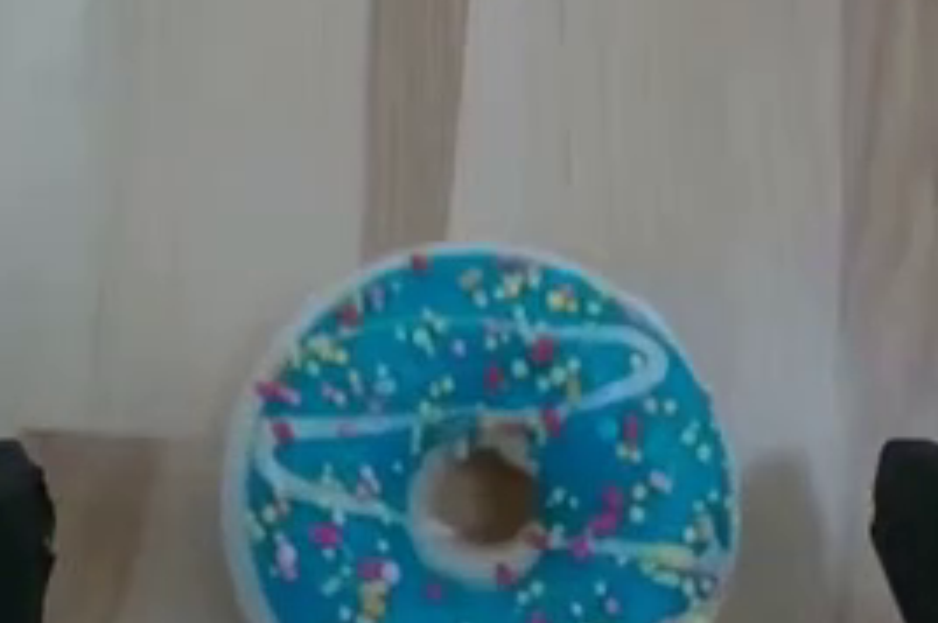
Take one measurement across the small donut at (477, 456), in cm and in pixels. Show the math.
Physical size ≈ 4.7 cm
Edges: (225, 507), (736, 507)
Size in the image = 736 − 225 = 511 px
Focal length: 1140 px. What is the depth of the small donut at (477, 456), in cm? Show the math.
Distance = focal length × physical size ÷ size in the image = 1140 × 4.7 ÷ 511 = 10.5 cm
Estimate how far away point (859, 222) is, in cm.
12.7
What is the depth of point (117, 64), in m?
0.129
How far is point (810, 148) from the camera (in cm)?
12.9
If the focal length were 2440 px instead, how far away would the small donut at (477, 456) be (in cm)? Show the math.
Distance = focal length × physical size ÷ size in the image = 2440 × 4.7 ÷ 511 = 22.4 cm
